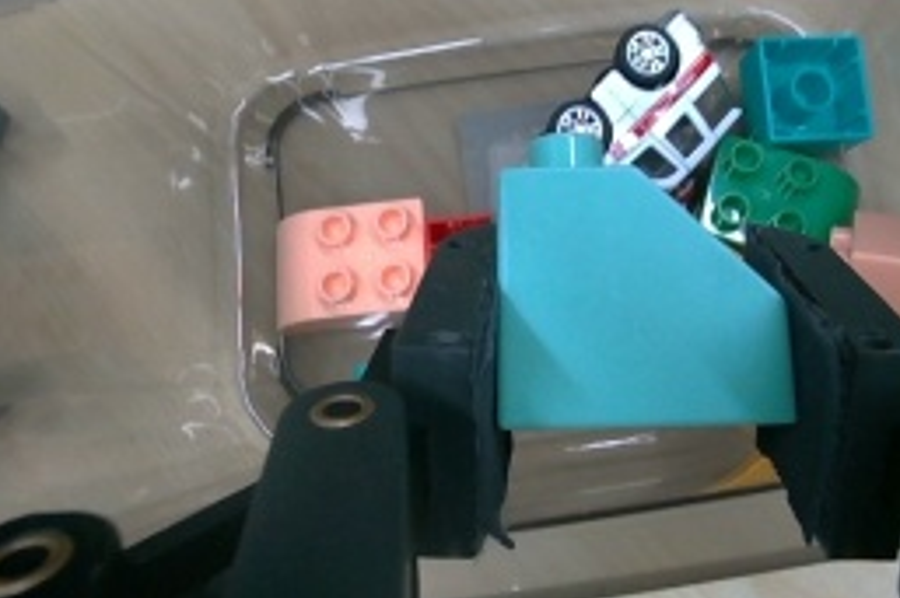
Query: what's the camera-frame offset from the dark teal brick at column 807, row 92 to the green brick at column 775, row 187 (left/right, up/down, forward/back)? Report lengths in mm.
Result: left: 11, then down: 28, then back: 7
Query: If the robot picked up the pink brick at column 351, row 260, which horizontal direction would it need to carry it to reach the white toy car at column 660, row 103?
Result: right
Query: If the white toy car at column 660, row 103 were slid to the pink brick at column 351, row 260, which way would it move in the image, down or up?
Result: down
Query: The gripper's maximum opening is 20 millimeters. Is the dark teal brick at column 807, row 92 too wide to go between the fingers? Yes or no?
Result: Yes.
